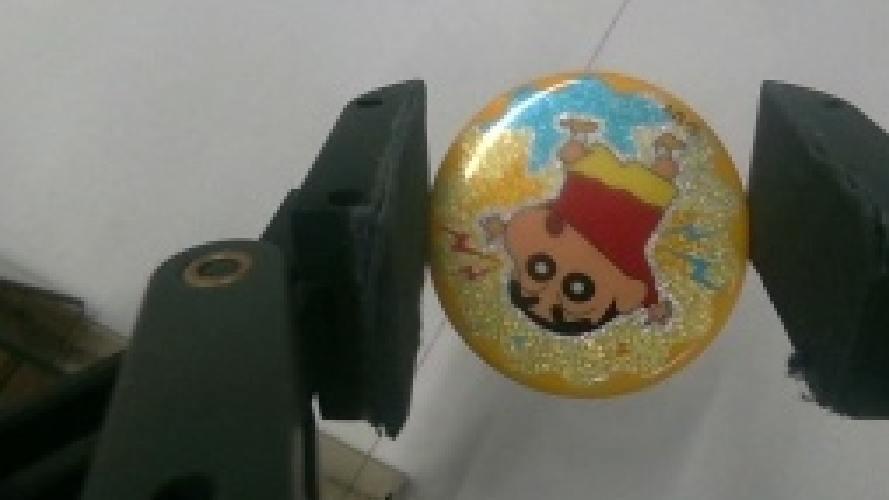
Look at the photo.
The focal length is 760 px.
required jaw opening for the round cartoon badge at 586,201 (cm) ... 3.9
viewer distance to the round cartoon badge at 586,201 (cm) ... 9.2
